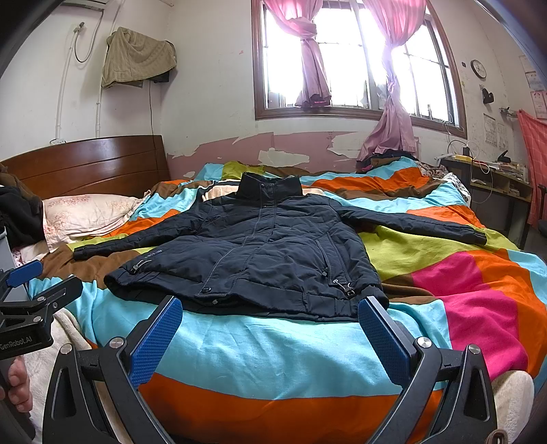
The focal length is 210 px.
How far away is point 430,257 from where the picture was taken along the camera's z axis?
1.129 feet

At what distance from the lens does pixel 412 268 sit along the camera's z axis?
342mm

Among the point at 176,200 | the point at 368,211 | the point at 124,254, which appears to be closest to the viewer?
the point at 124,254

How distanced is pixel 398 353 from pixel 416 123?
170.2 centimetres

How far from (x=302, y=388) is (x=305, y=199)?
0.660 m

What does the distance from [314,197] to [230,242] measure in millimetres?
382

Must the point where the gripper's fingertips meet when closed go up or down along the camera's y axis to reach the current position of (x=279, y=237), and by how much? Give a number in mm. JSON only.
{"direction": "up", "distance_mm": 36}

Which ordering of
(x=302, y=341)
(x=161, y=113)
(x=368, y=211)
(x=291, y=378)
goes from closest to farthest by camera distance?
(x=291, y=378), (x=302, y=341), (x=368, y=211), (x=161, y=113)

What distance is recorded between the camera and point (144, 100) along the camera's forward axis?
1236mm

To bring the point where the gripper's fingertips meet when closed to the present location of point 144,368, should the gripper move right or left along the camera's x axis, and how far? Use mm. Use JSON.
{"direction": "left", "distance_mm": 54}

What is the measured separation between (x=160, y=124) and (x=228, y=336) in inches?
76.27

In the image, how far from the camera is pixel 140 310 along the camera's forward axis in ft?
0.868

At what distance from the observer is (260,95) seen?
130.3 centimetres

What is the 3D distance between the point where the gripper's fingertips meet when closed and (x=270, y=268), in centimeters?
20.8

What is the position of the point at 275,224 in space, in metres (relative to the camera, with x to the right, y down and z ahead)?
(0.014, -0.038, 0.624)

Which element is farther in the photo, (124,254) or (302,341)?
(124,254)

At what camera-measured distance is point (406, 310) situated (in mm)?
259

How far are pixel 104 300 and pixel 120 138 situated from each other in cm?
136.6

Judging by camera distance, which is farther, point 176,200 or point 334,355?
point 176,200

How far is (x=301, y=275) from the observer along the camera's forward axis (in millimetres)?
331

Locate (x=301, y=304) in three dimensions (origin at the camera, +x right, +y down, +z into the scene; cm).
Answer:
(4.3, 9.3, 27.9)

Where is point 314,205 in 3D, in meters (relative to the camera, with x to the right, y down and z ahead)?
(0.148, -0.107, 0.692)

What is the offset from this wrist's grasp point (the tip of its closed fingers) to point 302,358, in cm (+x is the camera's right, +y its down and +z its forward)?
(3.3, 9.1, 6.6)

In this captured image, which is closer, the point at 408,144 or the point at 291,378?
the point at 291,378

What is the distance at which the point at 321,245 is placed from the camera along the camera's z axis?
48.3 centimetres

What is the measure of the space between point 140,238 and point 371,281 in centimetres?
60.5

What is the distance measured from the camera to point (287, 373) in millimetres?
185
